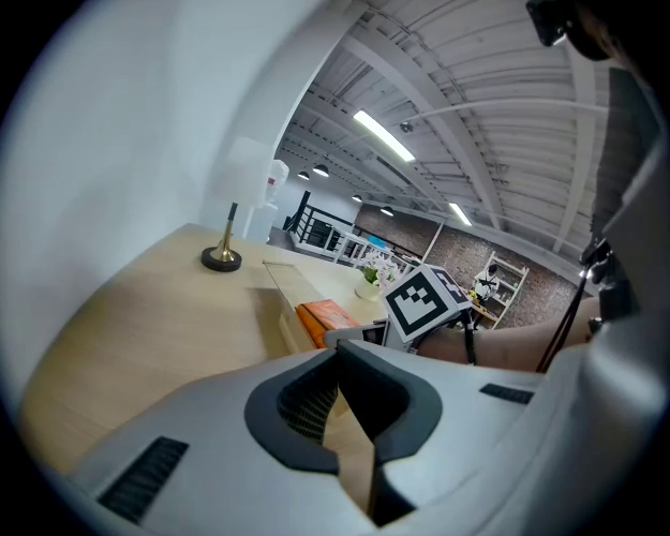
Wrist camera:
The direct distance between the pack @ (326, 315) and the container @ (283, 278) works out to 19 centimeters.
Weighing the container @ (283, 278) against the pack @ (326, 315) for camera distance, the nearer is the pack.
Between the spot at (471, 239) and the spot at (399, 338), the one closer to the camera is the spot at (399, 338).
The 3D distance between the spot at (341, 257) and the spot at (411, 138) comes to 280 centimeters.
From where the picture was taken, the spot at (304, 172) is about 442 centimeters away.
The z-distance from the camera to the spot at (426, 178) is 317 centimeters.
